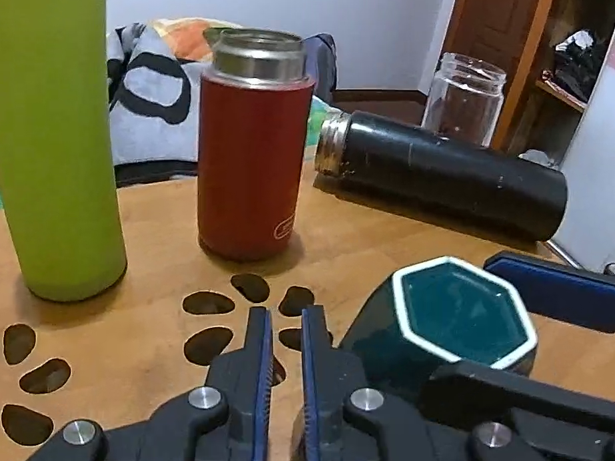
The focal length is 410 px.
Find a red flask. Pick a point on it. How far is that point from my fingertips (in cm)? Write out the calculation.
Where the fingertips would meet: at (291, 323), depth ≈ 13.1 cm
Red flask: at (252, 146), depth ≈ 20.3 cm
Ahead = object depth - fingertip depth = 20.3 - 13.1 = 7.2 cm
Right of the fingertips ≈ -2.0 cm
Down from the fingertips ≈ -7.0 cm
Total distance = √(ahead² + right² + down²) = √(7.2² + (-2.0)² + (-7.0)²) = 10.2 cm
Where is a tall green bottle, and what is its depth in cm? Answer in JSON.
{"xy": [48, 132], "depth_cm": 15.0}
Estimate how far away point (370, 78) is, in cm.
229.7
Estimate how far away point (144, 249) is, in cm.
24.3
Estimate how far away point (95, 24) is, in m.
0.145
